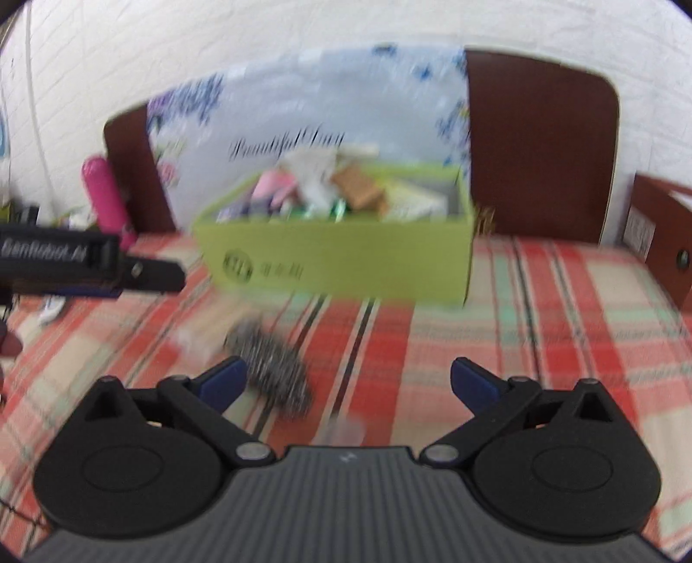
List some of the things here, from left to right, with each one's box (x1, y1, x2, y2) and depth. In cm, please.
small white object: [67, 207, 96, 230], 51.6 cm
pink object: [82, 156, 137, 250], 44.2 cm
green box: [192, 163, 475, 304], 28.1 cm
pink object: [251, 170, 298, 208], 41.0 cm
small white object: [279, 200, 294, 218], 32.4 cm
small white object: [281, 147, 338, 214], 31.0 cm
small brown box: [331, 164, 384, 211], 29.4 cm
small white object: [337, 143, 380, 159], 38.3 cm
small white object: [381, 180, 448, 221], 30.7 cm

